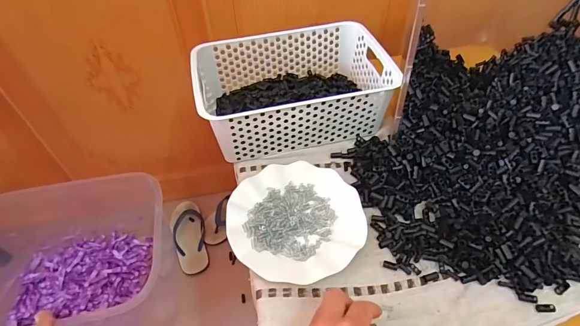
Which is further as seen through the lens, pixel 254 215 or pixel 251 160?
pixel 251 160

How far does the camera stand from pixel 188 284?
93.4 centimetres

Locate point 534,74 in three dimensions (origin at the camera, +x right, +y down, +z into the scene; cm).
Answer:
(37.4, -13.5, 52.7)

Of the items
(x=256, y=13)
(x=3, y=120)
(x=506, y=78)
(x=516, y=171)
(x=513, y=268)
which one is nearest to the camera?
(x=513, y=268)

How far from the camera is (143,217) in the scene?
1026 millimetres

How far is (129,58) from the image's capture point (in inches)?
29.06

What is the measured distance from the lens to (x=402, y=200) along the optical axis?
0.484 m

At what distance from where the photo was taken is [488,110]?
1.693 feet

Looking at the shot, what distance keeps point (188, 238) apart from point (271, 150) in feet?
1.849

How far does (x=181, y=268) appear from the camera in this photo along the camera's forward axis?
37.25 inches

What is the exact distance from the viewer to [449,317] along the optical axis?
0.399 meters

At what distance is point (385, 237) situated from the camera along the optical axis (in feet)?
1.518

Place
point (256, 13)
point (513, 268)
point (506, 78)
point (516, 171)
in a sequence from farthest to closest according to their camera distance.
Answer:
point (256, 13), point (506, 78), point (516, 171), point (513, 268)

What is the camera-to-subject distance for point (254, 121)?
1.619 feet

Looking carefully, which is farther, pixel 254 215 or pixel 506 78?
pixel 506 78

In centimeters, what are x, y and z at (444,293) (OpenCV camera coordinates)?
(18.7, 15.8, 41.7)

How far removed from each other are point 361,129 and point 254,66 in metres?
0.230

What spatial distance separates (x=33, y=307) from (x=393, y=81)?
0.998 meters

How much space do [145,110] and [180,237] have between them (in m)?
0.377

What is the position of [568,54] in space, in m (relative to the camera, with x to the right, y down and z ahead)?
(0.416, -0.161, 0.515)

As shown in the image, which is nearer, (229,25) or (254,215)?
(254,215)

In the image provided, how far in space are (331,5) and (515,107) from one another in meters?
0.415

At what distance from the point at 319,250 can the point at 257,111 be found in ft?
0.681
